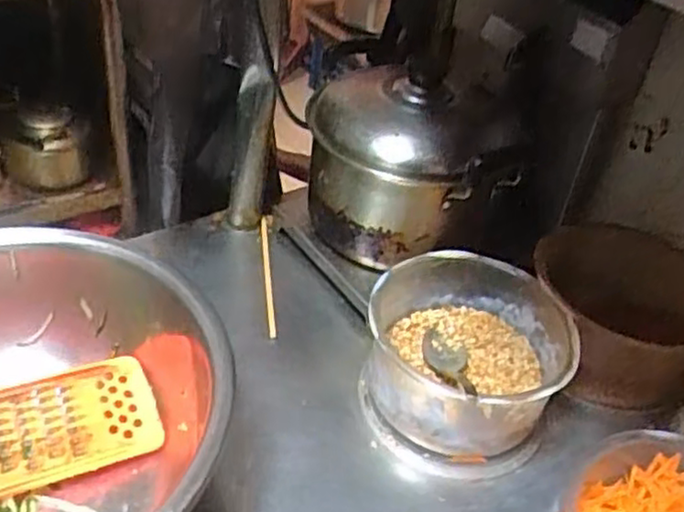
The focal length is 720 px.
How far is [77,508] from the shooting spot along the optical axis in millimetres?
546

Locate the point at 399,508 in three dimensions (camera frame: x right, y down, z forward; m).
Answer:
(0.046, 0.201, 0.575)

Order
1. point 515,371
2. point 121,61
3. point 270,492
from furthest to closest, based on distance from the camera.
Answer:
point 121,61, point 515,371, point 270,492

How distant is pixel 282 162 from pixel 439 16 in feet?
0.95

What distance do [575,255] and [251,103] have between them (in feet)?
1.29

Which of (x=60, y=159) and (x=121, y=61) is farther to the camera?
(x=60, y=159)

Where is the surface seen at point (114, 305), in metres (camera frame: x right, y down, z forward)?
(-0.199, 0.044, 0.635)

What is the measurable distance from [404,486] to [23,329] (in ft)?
1.14

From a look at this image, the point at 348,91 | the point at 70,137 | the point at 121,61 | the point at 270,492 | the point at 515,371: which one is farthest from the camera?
the point at 70,137

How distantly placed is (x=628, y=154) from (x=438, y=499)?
0.40m

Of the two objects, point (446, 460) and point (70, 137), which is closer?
point (446, 460)

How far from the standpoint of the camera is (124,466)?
57.0 centimetres

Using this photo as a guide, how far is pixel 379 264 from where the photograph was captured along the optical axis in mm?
735

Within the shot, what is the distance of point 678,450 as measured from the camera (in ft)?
1.81

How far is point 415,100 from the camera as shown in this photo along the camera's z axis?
2.290ft

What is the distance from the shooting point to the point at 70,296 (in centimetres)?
62.1

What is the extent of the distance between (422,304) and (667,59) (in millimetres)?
323

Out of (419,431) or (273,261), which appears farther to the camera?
(273,261)

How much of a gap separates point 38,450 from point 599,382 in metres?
0.47

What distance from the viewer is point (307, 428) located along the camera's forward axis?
618mm

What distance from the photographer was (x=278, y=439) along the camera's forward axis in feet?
1.99

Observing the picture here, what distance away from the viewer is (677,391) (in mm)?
665

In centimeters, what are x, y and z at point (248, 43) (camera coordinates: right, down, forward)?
(-9.4, -21.4, 72.7)
